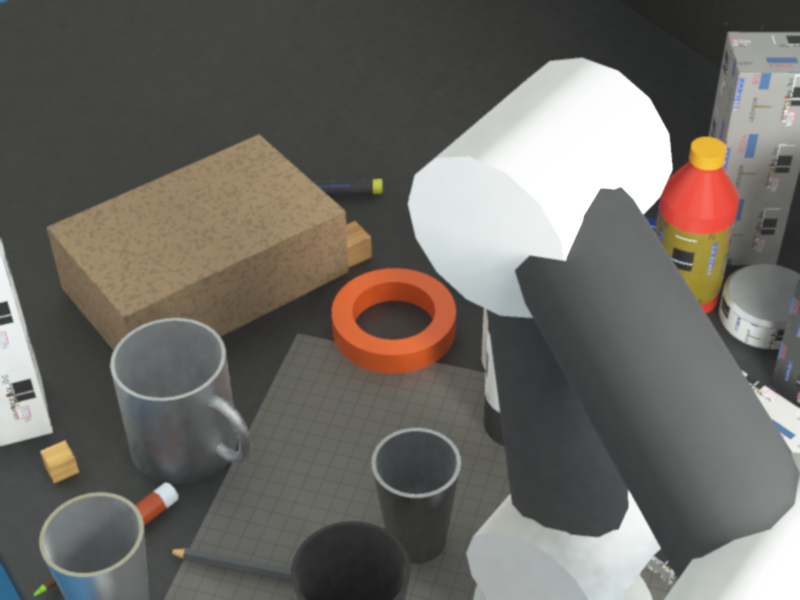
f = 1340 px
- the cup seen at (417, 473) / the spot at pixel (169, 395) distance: 246 mm
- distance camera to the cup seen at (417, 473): 1052 mm
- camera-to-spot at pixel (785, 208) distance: 1249 mm
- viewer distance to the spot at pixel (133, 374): 1117 mm
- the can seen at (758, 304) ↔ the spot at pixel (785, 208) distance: 104 mm
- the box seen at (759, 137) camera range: 1193 mm
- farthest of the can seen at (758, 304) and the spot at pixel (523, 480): the can seen at (758, 304)
